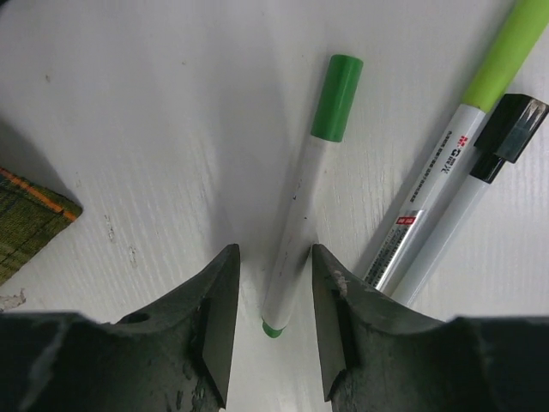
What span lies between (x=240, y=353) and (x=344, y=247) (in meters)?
0.076

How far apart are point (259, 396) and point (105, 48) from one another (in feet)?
0.580

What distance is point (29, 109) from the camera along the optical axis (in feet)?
0.430

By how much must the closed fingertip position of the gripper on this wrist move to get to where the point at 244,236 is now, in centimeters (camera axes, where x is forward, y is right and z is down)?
(-0.2, -1.3, -0.6)

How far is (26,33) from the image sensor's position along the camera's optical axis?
0.403 feet

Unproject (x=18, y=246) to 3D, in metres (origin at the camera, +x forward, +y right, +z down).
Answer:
(0.131, -0.103, 0.016)

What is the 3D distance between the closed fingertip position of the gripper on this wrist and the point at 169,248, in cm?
4.7

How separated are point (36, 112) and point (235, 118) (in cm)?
7.9

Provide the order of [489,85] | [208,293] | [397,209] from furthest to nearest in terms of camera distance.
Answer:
1. [397,209]
2. [489,85]
3. [208,293]

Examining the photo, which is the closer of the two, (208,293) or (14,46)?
(208,293)

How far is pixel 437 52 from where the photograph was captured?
0.123 m

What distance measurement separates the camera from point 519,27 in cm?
11.3

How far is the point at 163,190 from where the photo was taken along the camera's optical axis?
5.56 inches

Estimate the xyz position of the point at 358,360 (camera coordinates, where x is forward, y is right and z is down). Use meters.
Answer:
(0.063, 0.015, 0.029)

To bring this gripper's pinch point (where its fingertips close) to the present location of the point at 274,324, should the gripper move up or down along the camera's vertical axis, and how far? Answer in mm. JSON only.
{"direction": "down", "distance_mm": 36}

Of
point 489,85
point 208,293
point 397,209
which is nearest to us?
point 208,293

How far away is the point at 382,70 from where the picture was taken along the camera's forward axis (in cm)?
12.5

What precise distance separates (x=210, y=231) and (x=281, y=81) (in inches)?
2.72

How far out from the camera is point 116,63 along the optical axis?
0.126 meters

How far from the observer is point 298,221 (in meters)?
0.144

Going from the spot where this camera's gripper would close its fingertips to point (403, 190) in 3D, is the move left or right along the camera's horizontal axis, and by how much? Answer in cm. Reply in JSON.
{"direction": "right", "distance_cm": 5.4}

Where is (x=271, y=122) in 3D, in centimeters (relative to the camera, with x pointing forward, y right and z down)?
(13.2, -0.3, -3.3)

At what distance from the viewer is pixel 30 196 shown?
13.0 centimetres

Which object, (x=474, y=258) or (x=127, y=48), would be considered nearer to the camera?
(x=127, y=48)

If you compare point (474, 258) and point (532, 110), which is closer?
point (532, 110)

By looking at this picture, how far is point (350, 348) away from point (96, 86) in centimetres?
12.9

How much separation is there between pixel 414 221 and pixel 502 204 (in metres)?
0.041
